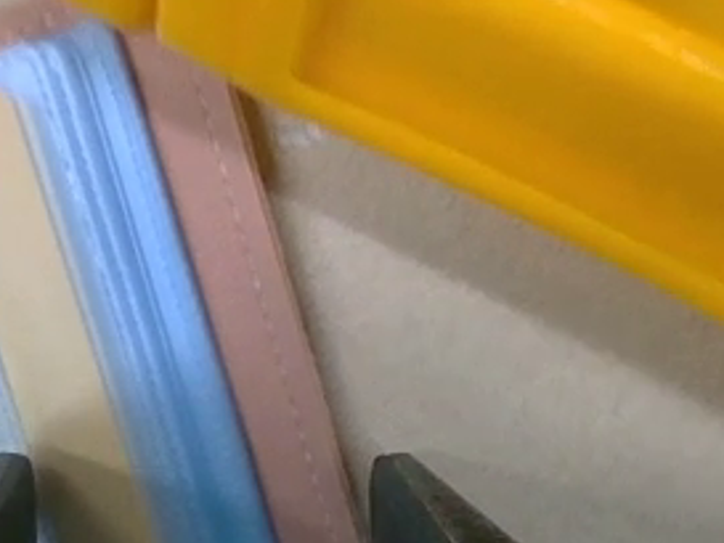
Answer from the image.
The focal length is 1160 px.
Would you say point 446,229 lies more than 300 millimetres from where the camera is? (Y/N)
N

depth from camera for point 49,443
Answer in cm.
About 14.9 centimetres.

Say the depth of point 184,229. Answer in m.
Somewhere near 0.149 metres.

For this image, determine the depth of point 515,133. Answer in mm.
Roughly 112 millimetres.

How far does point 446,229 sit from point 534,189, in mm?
35 millimetres

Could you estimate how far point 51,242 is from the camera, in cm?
It's roughly 14.7 centimetres from the lens.

